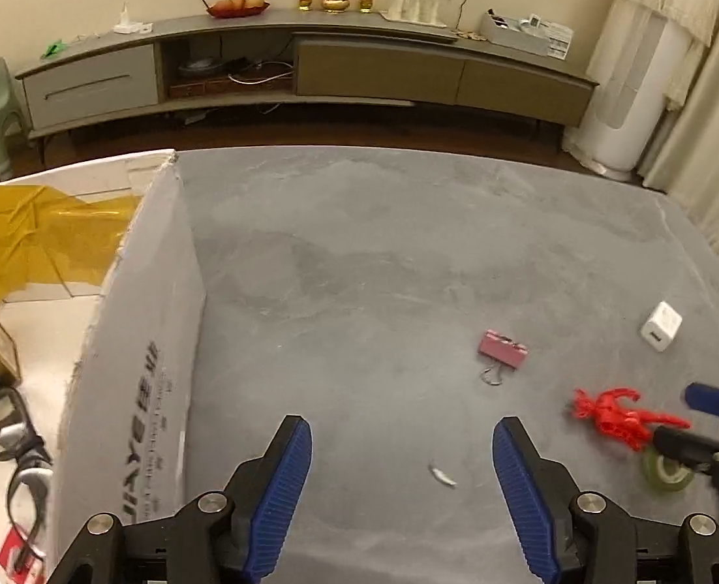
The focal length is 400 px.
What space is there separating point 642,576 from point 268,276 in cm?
29.8

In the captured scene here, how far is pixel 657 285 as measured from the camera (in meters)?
0.358

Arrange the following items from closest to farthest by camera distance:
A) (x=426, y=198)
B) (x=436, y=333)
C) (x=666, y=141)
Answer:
1. (x=436, y=333)
2. (x=426, y=198)
3. (x=666, y=141)

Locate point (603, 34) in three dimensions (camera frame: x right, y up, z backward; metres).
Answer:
(0.996, 1.140, -1.217)

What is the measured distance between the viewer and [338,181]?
1.343 feet

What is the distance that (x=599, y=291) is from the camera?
0.338 metres

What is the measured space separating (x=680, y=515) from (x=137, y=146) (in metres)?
1.769

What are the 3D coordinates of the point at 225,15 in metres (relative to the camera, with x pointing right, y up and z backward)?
(-0.517, 1.017, -1.159)

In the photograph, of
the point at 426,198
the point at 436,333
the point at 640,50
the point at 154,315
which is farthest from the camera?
the point at 640,50

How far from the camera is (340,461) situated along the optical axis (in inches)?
8.57

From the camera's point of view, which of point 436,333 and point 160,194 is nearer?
point 160,194

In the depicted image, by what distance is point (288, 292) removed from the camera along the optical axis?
301 millimetres

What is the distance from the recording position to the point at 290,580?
0.168 meters

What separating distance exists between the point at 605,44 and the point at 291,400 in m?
1.833

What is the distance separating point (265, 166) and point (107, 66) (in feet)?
3.973

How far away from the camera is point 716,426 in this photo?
23.9cm

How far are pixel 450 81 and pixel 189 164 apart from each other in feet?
3.826

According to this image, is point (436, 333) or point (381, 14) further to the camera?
point (381, 14)

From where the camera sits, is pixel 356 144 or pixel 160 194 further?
pixel 356 144

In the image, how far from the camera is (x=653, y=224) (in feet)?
1.481

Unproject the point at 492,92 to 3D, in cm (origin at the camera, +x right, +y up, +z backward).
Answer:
(47.7, 75.8, -131.1)

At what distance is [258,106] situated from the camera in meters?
1.480

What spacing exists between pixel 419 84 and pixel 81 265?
1312 mm
